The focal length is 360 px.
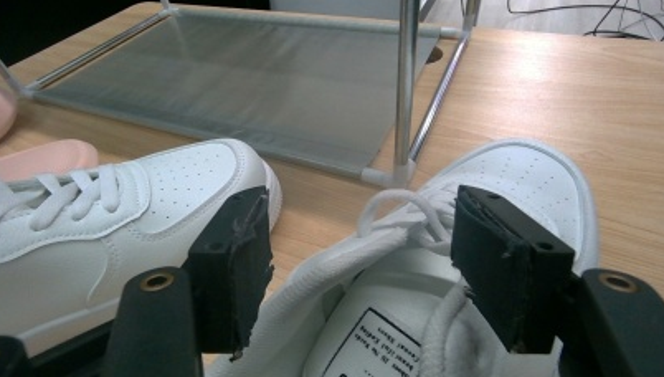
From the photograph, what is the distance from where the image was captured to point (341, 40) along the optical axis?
449 mm

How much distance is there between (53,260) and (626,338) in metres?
0.216

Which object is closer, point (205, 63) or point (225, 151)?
point (225, 151)

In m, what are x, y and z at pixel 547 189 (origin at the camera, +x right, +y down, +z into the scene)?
(0.110, 0.000, 0.183)

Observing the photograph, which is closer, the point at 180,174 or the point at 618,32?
the point at 180,174

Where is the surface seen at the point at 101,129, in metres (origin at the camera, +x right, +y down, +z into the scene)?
(-0.241, -0.061, 0.373)

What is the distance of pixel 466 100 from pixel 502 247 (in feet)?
0.978

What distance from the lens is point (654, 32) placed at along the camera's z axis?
1.608m

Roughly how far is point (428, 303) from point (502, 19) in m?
2.112

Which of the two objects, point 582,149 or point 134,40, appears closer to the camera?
point 582,149

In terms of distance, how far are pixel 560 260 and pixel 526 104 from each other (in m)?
0.307

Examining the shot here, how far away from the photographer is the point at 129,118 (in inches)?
14.70

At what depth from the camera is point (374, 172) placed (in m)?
0.272

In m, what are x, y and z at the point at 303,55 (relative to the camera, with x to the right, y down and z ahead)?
(-0.035, -0.160, 0.434)

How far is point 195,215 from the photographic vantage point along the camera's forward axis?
0.204m

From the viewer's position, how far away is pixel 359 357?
13.4 centimetres

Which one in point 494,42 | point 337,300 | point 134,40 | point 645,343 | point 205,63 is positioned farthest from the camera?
point 134,40

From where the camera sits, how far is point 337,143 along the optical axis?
314mm

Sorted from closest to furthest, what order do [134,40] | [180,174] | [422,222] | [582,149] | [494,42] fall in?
[422,222]
[180,174]
[582,149]
[494,42]
[134,40]

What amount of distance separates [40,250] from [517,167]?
244 millimetres

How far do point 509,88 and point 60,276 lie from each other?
0.380 meters

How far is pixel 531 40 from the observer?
0.405 meters

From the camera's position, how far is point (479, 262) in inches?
3.34
